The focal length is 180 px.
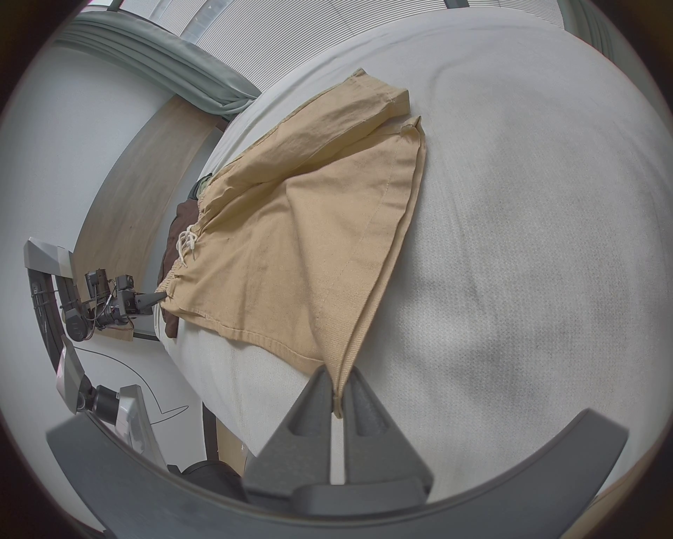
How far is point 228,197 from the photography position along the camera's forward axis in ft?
0.808

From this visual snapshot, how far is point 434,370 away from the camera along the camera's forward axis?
9.0cm

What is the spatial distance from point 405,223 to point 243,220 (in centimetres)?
23.1

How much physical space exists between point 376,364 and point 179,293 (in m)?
0.355

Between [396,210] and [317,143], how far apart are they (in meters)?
0.127

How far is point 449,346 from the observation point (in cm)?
9.0

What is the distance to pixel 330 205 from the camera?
0.493 ft

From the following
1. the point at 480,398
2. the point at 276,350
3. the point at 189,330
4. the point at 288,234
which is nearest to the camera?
the point at 480,398

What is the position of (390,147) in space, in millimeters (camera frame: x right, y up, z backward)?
(49, 109, -140)

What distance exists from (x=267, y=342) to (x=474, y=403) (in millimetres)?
170

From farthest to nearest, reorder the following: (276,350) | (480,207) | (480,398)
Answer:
(276,350), (480,207), (480,398)

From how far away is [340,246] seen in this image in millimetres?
126

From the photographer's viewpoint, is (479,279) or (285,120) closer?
(479,279)

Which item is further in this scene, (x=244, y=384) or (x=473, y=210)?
(x=244, y=384)

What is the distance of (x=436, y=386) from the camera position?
87 mm

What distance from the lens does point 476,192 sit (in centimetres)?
10.0

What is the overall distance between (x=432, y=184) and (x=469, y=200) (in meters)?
0.031

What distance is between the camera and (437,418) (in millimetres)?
80

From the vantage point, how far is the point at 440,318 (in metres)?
0.098

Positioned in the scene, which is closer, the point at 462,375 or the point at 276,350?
the point at 462,375

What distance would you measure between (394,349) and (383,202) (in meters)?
0.104

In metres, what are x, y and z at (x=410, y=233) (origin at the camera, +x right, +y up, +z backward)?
(0.052, 0.026, -0.120)

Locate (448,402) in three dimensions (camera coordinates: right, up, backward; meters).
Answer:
(0.065, -0.076, -0.080)
